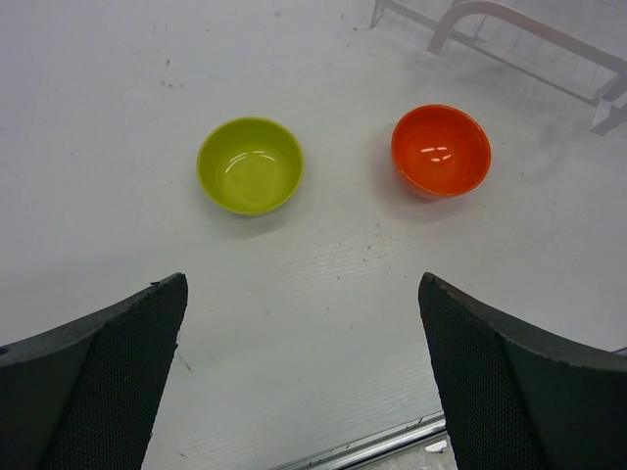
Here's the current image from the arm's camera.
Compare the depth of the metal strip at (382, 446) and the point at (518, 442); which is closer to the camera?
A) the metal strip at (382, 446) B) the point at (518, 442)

B

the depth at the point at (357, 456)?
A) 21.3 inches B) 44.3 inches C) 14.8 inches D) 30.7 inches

C

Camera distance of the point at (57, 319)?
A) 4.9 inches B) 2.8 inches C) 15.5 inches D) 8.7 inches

C

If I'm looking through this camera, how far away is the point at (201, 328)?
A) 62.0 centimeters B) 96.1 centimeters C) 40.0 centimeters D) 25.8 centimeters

C

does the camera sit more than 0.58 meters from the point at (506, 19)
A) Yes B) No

B

